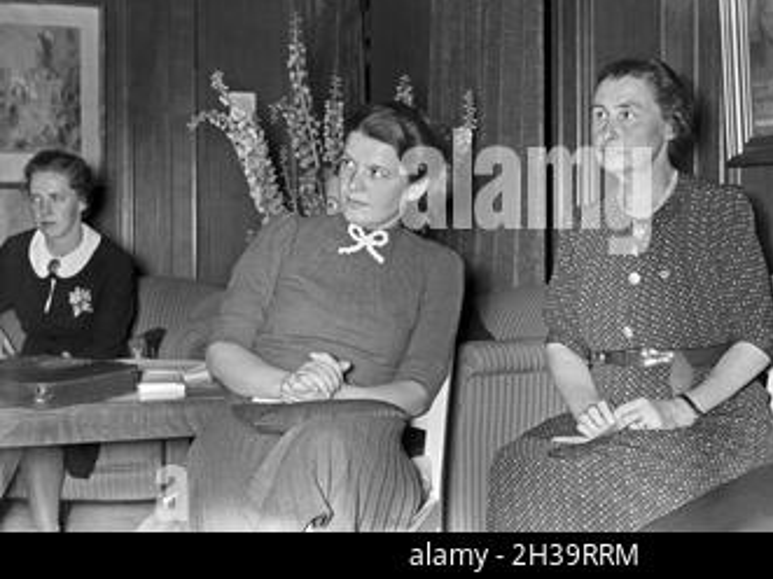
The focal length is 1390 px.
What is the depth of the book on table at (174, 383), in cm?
301.1
